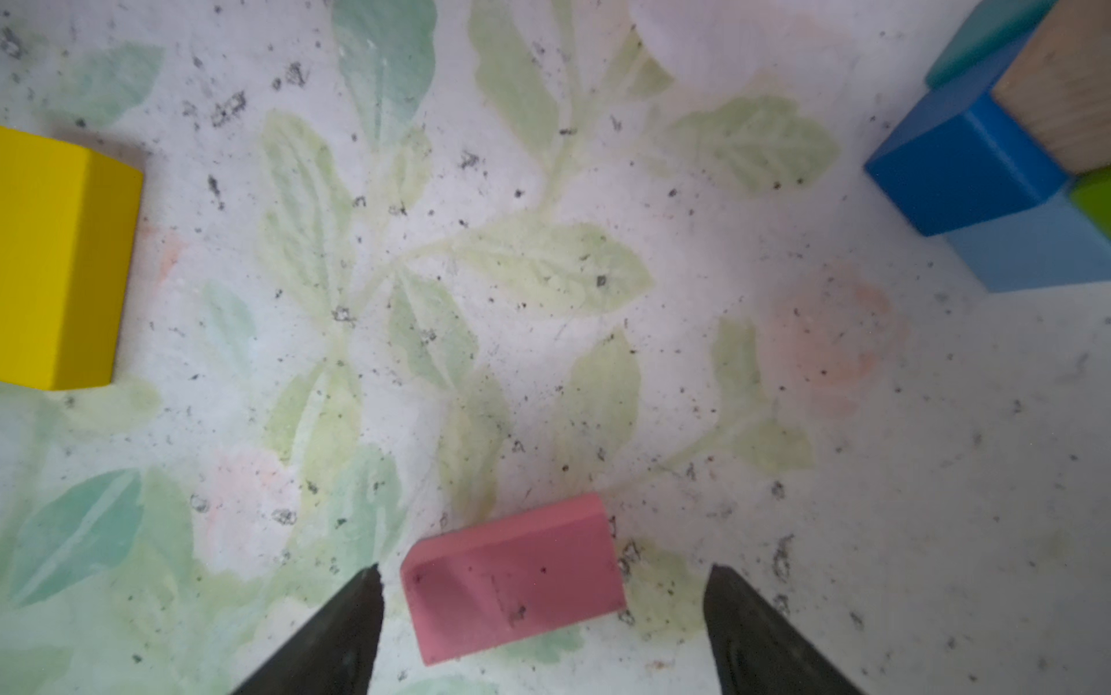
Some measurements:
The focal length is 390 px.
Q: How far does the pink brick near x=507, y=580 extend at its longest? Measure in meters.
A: approx. 0.060 meters
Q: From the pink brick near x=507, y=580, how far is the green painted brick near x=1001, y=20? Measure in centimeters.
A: approx. 19.7 centimeters
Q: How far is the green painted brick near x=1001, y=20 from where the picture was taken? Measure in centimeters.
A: approx. 10.6 centimeters
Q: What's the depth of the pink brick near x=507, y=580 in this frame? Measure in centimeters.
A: approx. 11.0 centimeters
